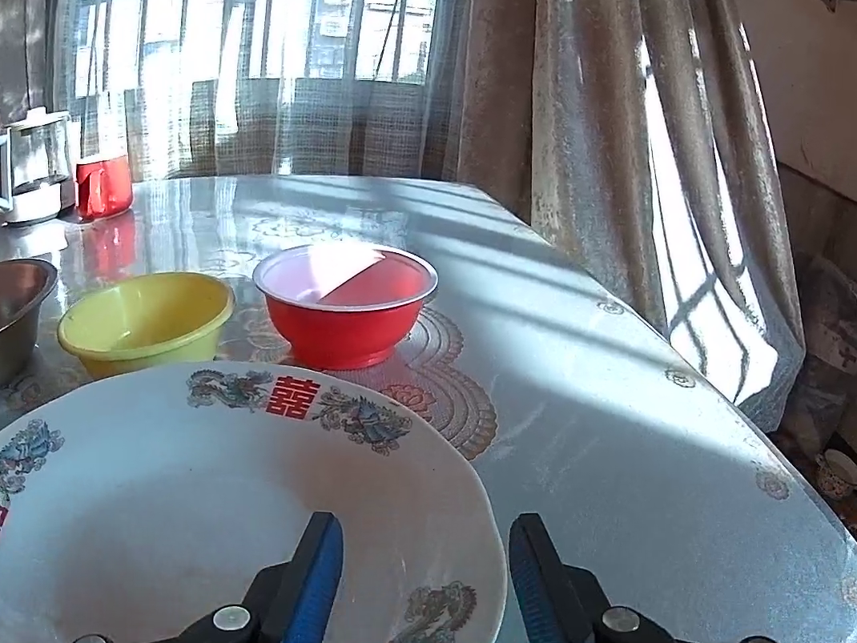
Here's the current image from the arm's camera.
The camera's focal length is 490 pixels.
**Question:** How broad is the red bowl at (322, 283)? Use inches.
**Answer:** approximately 3.5 inches

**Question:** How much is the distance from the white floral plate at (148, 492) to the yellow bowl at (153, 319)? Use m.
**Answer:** approximately 0.175 meters

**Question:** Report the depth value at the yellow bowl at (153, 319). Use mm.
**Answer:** approximately 306 millimeters

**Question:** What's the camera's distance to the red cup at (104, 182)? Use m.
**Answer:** approximately 0.522 meters

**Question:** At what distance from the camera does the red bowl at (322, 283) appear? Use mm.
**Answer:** approximately 348 millimeters

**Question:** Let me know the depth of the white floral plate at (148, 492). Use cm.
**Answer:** approximately 17.8 centimeters

